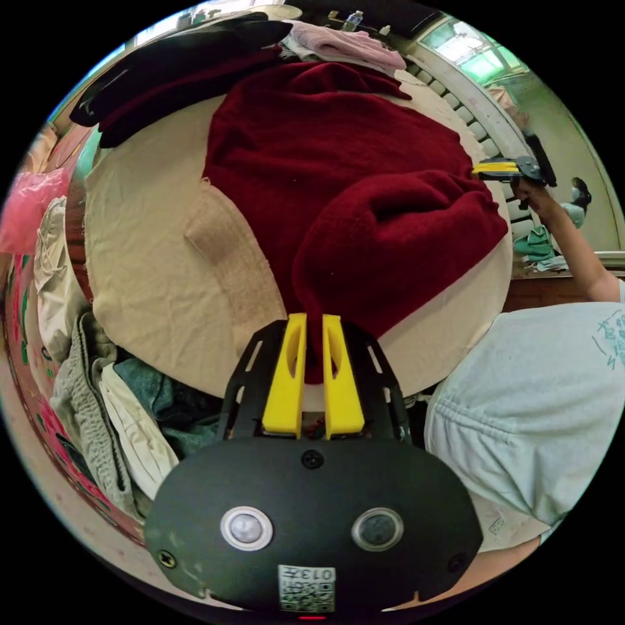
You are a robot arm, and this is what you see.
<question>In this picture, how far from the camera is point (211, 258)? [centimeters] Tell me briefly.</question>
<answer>18.0cm or so.</answer>
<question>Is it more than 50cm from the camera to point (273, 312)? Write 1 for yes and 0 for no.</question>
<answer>0</answer>
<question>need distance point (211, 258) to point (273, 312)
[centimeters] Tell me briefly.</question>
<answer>~9.5cm</answer>
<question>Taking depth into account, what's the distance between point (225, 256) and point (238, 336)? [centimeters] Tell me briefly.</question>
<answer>Roughly 8.9cm in a straight line.</answer>
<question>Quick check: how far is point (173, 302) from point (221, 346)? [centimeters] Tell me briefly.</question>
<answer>Straight line: 7.8cm.</answer>
